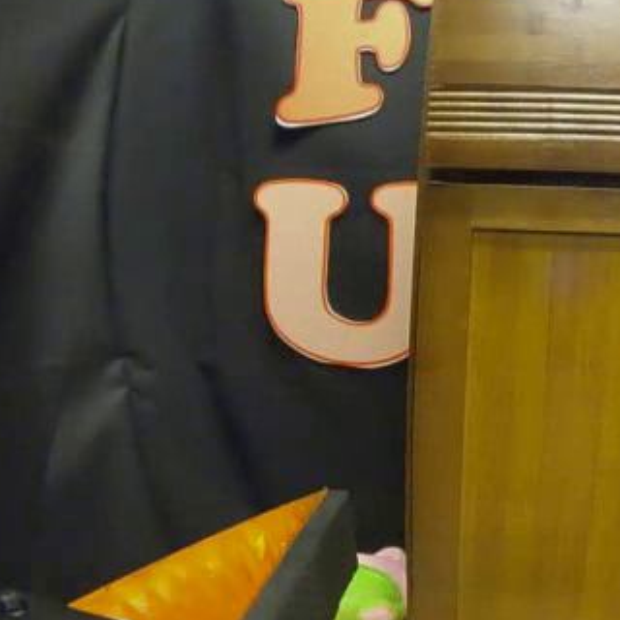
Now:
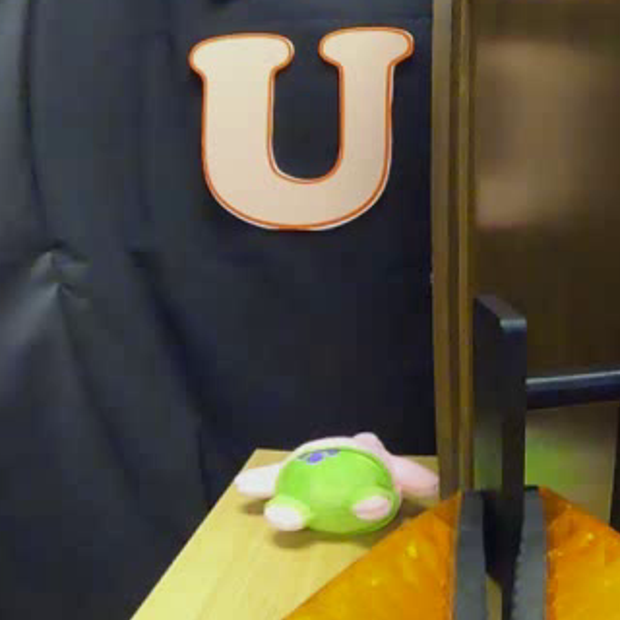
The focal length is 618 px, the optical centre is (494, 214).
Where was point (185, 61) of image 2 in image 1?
[250, 199]
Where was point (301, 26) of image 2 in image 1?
[355, 175]
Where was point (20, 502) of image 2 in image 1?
[71, 570]
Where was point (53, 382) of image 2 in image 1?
[115, 470]
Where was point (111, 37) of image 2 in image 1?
[184, 167]
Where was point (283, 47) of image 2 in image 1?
[339, 195]
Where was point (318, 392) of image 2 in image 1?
[362, 505]
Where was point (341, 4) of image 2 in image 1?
[392, 155]
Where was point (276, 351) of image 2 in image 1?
[325, 466]
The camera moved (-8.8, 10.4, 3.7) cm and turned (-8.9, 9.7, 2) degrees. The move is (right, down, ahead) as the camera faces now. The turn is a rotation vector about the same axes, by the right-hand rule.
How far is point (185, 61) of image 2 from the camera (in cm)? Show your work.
Same point in image 1: (250, 199)
Lens distortion: too large to triangulate
Depth ≈ 83.8 cm
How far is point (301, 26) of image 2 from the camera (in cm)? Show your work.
Same point in image 1: (355, 175)
Lens distortion: too large to triangulate
Depth ≈ 83.7 cm
